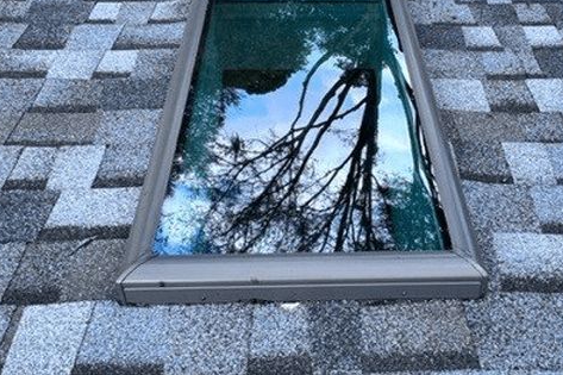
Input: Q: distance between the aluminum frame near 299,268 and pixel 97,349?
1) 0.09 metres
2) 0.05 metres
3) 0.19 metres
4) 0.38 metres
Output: 4
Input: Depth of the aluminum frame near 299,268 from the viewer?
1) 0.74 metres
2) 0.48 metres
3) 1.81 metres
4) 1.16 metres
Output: 3
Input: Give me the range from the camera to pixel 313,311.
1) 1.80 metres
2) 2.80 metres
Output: 1
